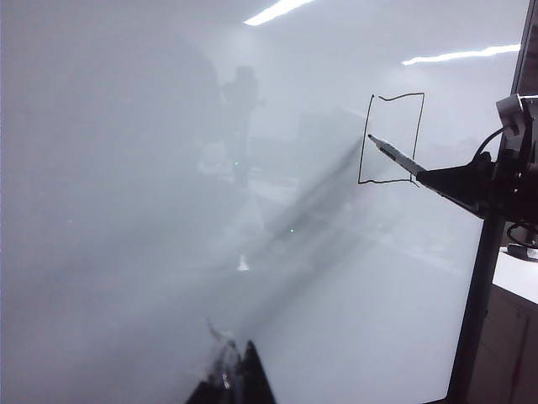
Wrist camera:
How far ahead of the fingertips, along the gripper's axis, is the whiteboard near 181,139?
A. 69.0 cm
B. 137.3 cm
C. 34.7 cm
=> C. 34.7 cm
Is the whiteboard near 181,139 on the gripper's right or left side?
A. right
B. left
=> B. left
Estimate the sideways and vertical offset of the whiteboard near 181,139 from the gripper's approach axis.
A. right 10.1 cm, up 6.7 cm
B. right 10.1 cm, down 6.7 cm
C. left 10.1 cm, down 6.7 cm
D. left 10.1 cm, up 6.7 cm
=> C. left 10.1 cm, down 6.7 cm
